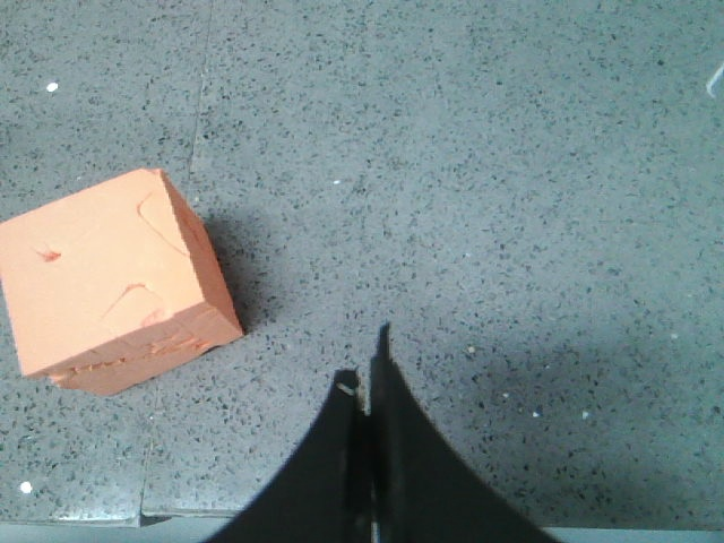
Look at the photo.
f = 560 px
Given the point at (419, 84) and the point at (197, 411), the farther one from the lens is the point at (419, 84).
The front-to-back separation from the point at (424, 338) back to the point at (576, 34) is 5.5 cm.
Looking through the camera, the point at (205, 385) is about 24.1 cm away.
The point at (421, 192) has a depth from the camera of 26.9 cm.
